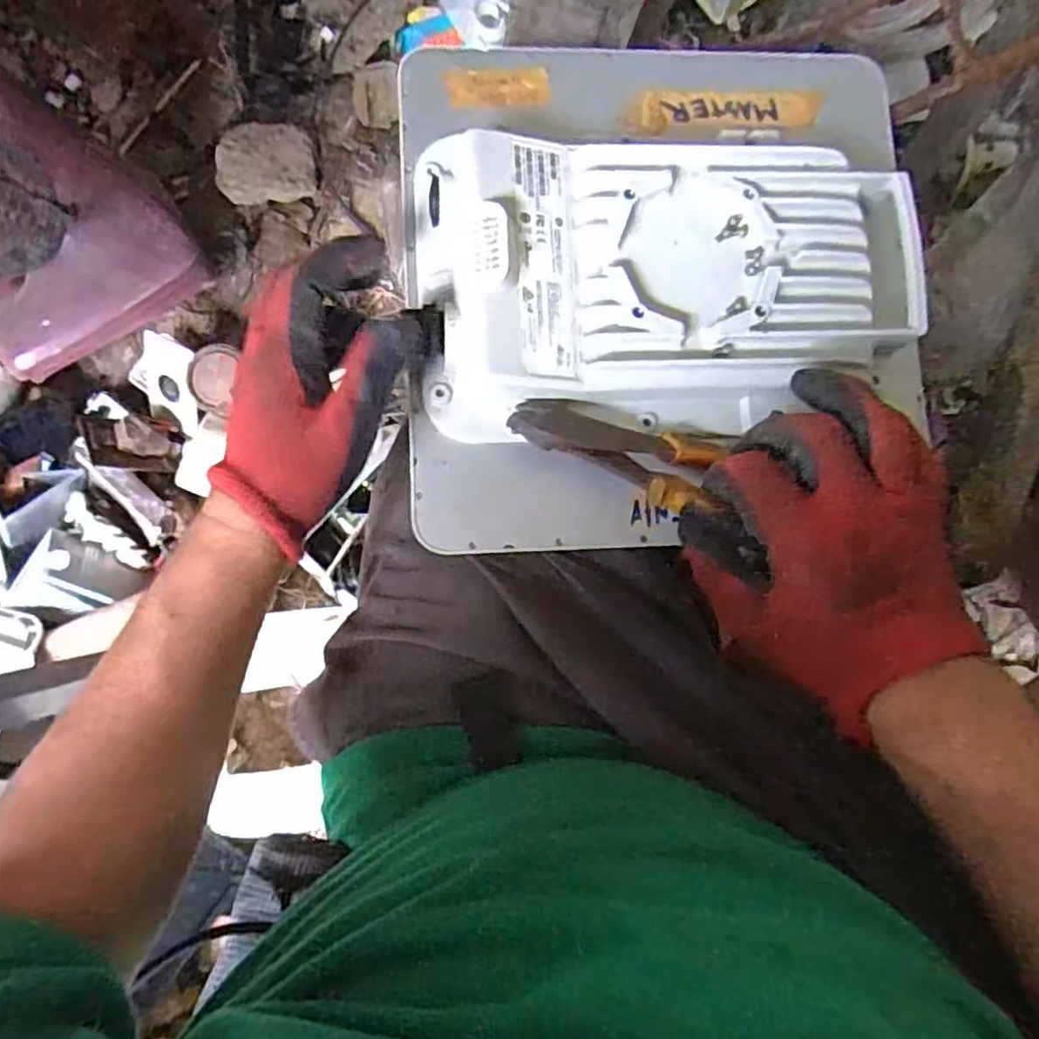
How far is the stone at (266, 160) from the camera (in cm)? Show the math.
Endpoints: (214, 166), (316, 166)
True span ≈ 12.1 cm
Apparent span = 316 − 214 = 102 px
Focal length ≈ 690 px
Depth = focal length × true span / apparent span = 690 × 12.1 / 102 = 81.9 cm
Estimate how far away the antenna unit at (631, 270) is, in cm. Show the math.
Endpoints: (408, 297), (925, 297)
True span ≈ 29.2 cm
Apparent span = 925 − 408 = 517 px
Depth = focal length × true span / apparent span = 690 × 29.2 / 517 = 39.0 cm
